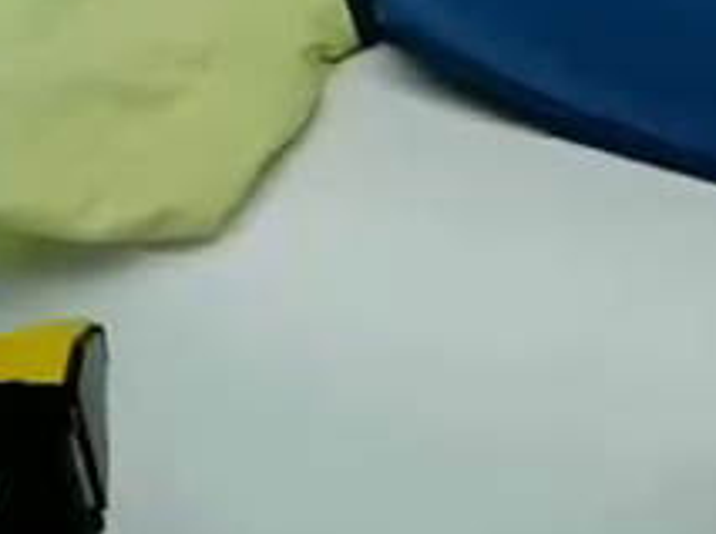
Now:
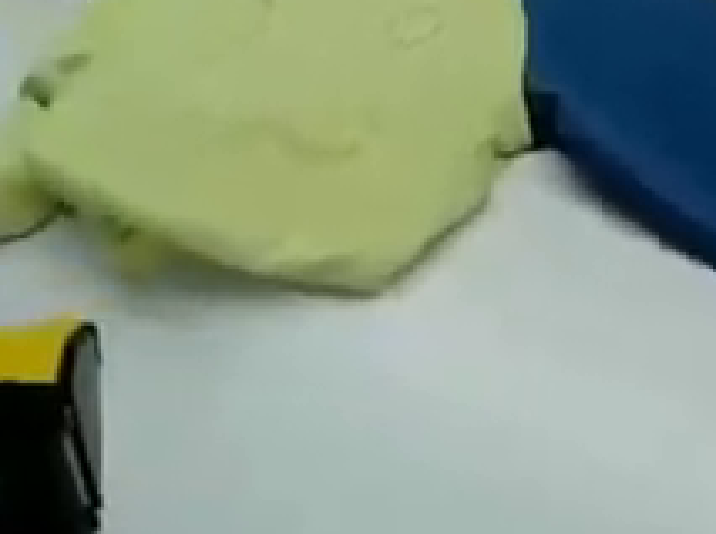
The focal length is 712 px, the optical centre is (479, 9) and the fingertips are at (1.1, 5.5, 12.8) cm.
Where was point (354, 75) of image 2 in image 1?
[178, 12]
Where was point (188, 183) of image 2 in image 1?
[24, 163]
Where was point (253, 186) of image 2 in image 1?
[85, 150]
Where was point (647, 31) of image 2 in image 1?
out of view
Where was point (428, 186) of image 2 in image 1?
[256, 110]
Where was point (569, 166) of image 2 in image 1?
[400, 57]
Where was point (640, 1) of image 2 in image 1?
out of view
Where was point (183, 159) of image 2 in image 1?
[9, 138]
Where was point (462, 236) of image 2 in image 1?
[295, 155]
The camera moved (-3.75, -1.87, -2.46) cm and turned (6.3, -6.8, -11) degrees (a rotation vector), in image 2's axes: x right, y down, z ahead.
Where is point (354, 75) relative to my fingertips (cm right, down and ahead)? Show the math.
In image 1: (178, 12)
Lens distortion: too large to triangulate
Depth ≈ 32.1 cm
Right of the camera = (x − centre x) × depth / focal length = (354 − 479) × 32.1 / 712 = -5.6 cm
Down from the camera = (y − centre y) × depth / focal length = (75 − 9) × 32.1 / 712 = 3.0 cm
Offset = (right, down, depth) − fingertips = (-5.6, 3.0, 32.1) − (1.1, 5.5, 12.8) = (-6.7, -2.5, 19.3) cm
Is that point where the fingertips would close? no
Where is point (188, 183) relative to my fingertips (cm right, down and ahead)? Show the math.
In image 1: (24, 163)
Lens distortion: too large to triangulate
Depth ≈ 24.1 cm
Right of the camera ≈ -10.7 cm
Down from the camera ≈ 6.4 cm
Offset = (right, down, depth) − fingertips = (-10.7, 6.4, 24.1) − (1.1, 5.5, 12.8) = (-11.8, 0.9, 11.3) cm
Is that point where the fingertips would close? no
